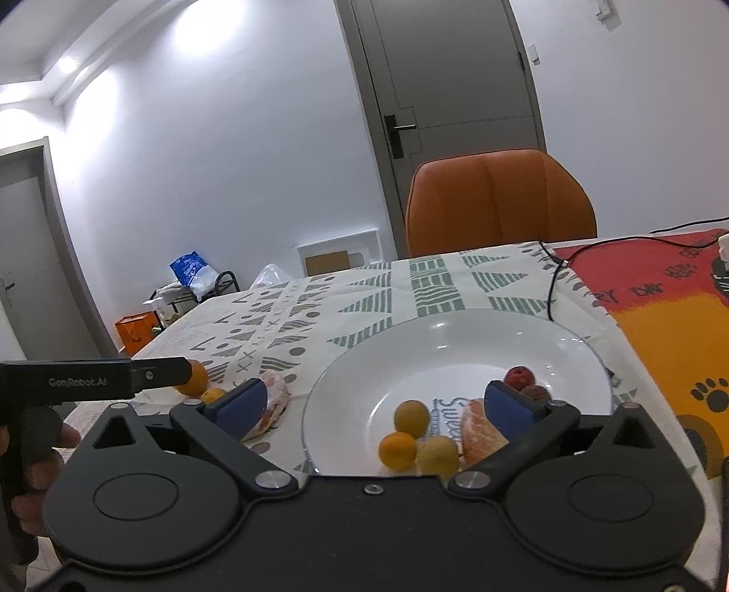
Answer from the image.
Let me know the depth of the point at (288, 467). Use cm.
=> ~22.1 cm
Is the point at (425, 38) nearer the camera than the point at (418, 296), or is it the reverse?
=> the point at (418, 296)
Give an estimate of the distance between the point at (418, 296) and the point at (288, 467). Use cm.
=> ~27.5 cm
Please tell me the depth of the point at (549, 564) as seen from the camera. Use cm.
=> ~3.3 cm
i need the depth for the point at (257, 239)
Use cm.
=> ~187.3 cm
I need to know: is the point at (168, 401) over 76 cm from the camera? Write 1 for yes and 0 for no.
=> 0
